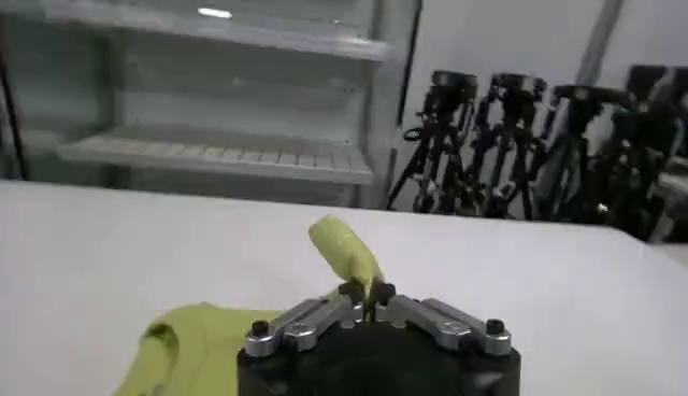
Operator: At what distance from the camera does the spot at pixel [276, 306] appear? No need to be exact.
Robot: 37 cm
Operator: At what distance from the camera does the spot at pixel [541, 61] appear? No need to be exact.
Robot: 159 cm
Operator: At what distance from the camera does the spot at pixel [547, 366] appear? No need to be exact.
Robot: 34 cm
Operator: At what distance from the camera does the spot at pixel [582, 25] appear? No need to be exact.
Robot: 156 cm
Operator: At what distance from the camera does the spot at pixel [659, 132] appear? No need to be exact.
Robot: 128 cm
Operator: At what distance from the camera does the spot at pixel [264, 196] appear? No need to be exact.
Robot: 141 cm
